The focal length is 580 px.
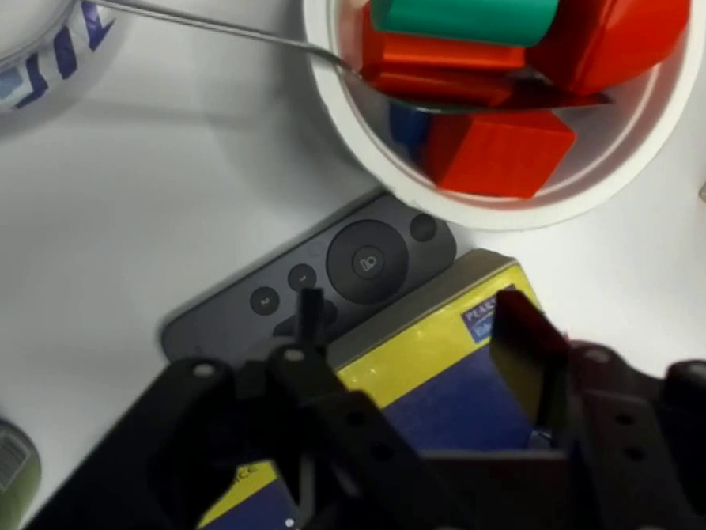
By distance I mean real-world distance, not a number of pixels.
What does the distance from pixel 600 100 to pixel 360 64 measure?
0.319ft

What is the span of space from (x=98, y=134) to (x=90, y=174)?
17mm

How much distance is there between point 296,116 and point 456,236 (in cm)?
9.5

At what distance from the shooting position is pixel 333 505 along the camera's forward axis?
87 millimetres

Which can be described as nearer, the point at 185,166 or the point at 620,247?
the point at 185,166

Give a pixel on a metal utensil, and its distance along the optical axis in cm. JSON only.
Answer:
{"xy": [311, 49], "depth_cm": 19.4}

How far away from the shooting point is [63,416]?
251 millimetres

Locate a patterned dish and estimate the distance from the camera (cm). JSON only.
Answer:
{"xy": [14, 83], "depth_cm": 19.4}

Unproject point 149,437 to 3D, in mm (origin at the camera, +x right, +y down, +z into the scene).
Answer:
(-34, 29, 95)

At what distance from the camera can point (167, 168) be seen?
24.6cm

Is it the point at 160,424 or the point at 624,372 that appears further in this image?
the point at 624,372

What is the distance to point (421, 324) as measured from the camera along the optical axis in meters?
0.239

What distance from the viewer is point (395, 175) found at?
21.1 centimetres

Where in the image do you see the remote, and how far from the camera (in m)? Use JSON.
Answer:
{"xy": [307, 259], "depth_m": 0.262}

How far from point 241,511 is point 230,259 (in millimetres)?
106

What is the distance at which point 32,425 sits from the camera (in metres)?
0.248

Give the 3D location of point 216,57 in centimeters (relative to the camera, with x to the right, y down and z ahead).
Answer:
(-5.9, -8.9, 24.4)

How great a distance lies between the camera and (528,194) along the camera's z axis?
0.230 meters

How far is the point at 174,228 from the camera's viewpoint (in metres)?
0.251

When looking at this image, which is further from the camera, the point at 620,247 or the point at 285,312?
the point at 620,247
